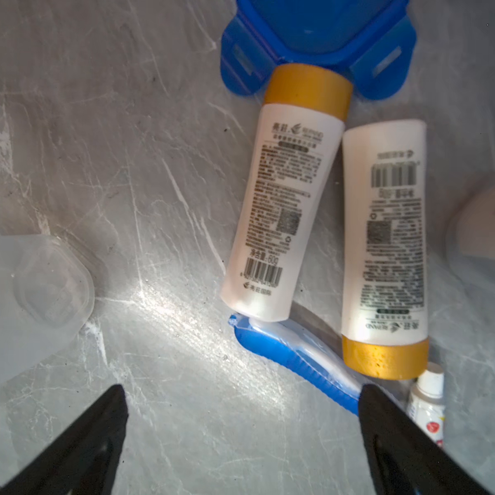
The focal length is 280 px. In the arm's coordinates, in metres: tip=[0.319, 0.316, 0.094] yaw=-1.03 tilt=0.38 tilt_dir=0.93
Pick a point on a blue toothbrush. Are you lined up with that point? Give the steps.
Blue toothbrush: pixel (301, 364)
Going straight down, the gripper lands at: (260, 324)
Gap right in the picture ≈ 0.023 m
Gap up in the picture ≈ -0.020 m
Picture right, in the arm's axes = (cos(yaw), sin(yaw)) = (cos(-1.03), sin(-1.03)) = (0.515, -0.857)
Picture up, in the arm's axes = (-sin(yaw), cos(yaw)) = (0.857, 0.515)
Move = gap right * picture right + gap up * picture up = 0.023 * (0.515, -0.857) + (-0.020) * (0.857, 0.515) = (-0.005, -0.030) m
Goal = tip + move = (0.319, 0.316) + (-0.005, -0.030) = (0.314, 0.286) m
Distance to move = sqrt((-0.005)^2 + (-0.030)^2) = 0.030 m
Lined up (within 0.02 m)? 0.030 >= 0.02, so no
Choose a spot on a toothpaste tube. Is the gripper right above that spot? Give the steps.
Toothpaste tube: pixel (427, 407)
Going straight down, the gripper lands at: (260, 324)
Gap right in the picture ≈ 0.089 m
Gap up in the picture ≈ -0.036 m
Picture right, in the arm's axes = (cos(yaw), sin(yaw)) = (cos(-1.03), sin(-1.03)) = (0.515, -0.857)
Picture up, in the arm's axes = (-sin(yaw), cos(yaw)) = (0.857, 0.515)
Move = gap right * picture right + gap up * picture up = 0.089 * (0.515, -0.857) + (-0.036) * (0.857, 0.515) = (0.015, -0.095) m
Goal = tip + move = (0.319, 0.316) + (0.015, -0.095) = (0.334, 0.221) m
Distance to move = sqrt(0.015^2 + (-0.095)^2) = 0.096 m
Lined up (within 0.02 m)? 0.096 >= 0.02, so no
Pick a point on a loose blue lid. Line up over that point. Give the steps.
Loose blue lid: pixel (318, 34)
Going straight down, the gripper lands at: (260, 324)
Gap right in the picture ≈ 0.026 m
Gap up in the picture ≈ 0.142 m
Picture right, in the arm's axes = (cos(yaw), sin(yaw)) = (cos(-1.03), sin(-1.03)) = (0.515, -0.857)
Picture up, in the arm's axes = (-sin(yaw), cos(yaw)) = (0.857, 0.515)
Move = gap right * picture right + gap up * picture up = 0.026 * (0.515, -0.857) + 0.142 * (0.857, 0.515) = (0.135, 0.051) m
Goal = tip + move = (0.319, 0.316) + (0.135, 0.051) = (0.454, 0.367) m
Distance to move = sqrt(0.135^2 + 0.051^2) = 0.144 m
Lined up to begin with (within 0.02 m)? 0.144 >= 0.02, so no
